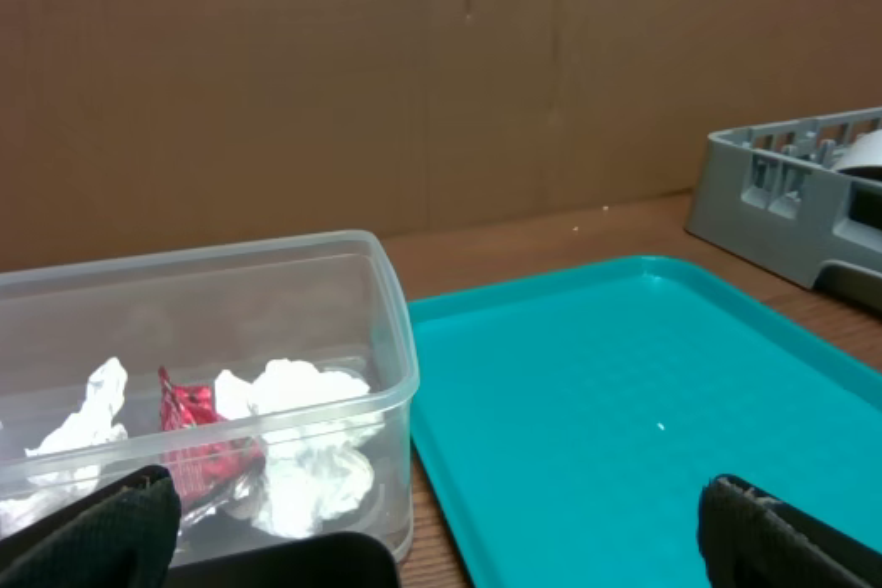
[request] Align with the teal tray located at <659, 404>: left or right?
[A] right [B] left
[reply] [A] right
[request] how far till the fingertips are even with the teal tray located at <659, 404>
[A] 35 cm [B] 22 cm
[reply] [B] 22 cm
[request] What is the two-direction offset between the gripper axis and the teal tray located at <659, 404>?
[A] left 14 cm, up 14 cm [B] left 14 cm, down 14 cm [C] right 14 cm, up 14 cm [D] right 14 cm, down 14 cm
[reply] [D] right 14 cm, down 14 cm
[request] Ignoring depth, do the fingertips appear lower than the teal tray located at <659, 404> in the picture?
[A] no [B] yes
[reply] [B] yes
